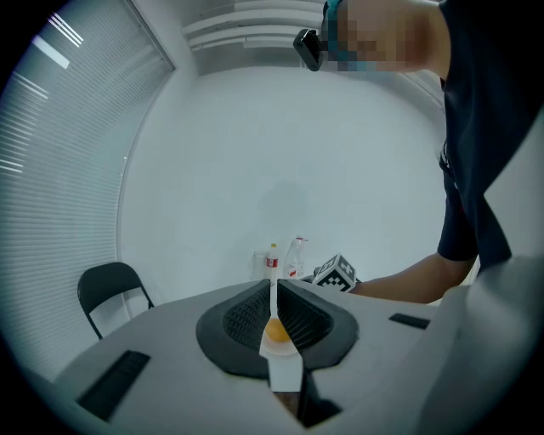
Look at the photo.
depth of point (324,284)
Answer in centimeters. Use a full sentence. The distance between the lens and point (324,284) is 24.3 centimeters.
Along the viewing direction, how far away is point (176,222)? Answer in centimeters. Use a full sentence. The camera sees point (176,222) at a depth of 81.9 centimeters.
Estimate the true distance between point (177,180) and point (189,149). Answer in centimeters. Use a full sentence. Measured point to point, point (177,180) and point (189,149) are 26.7 centimeters apart.
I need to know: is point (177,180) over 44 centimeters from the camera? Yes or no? yes
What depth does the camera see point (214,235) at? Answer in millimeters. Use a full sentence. The estimated depth of point (214,235) from the camera is 805 millimeters.
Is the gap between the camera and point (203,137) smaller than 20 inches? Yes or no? no
